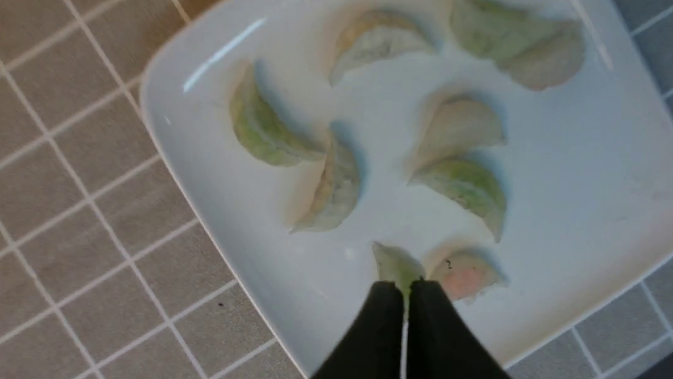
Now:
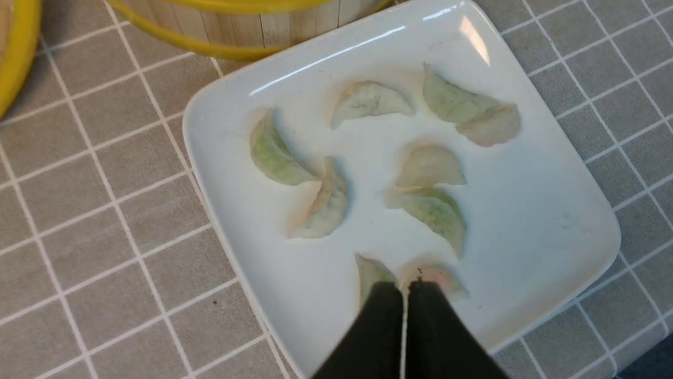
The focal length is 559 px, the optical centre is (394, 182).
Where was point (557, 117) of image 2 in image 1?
[635, 32]
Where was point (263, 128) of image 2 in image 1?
[242, 102]
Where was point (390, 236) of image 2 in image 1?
[414, 217]
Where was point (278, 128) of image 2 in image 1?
[263, 92]
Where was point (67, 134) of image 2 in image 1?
[14, 118]
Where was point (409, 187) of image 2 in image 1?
[433, 156]
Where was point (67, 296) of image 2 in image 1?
[62, 309]
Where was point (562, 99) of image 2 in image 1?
[645, 1]
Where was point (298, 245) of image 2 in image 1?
[306, 236]
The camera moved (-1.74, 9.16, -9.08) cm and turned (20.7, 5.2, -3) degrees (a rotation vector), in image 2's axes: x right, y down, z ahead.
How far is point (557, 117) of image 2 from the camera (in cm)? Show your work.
In image 1: (635, 32)
Lens distortion: small
Corrected for the turn = (635, 32) rotated by (-20.7, -5.2, 3) degrees = (573, 250)
Disparity in y = 250 - 117 = 133 px
Pixels from centre = 250 - 182 = 68 px
Depth = (focal length * move down - pixels from centre * move ahead) / disparity = (559 * 9.16 - 68 * (-9.08)) / 133 = (5120.44 - (-617.44)) / 133 = 5737.88 / 133 = 43.1 cm
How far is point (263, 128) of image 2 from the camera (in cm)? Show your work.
In image 1: (242, 102)
Lens distortion: small
Corrected for the turn = (242, 102) rotated by (-20.7, -5.2, 3) degrees = (183, 297)
Disparity in y = 297 - 128 = 169 px
Pixels from centre = 297 - 182 = 115 px
Depth = (focal length * move down - pixels from centre * move ahead) / disparity = (559 * 9.16 - 115 * (-9.08)) / 169 = (5120.44 - (-1044.2)) / 169 = 6164.64 / 169 = 36.5 cm
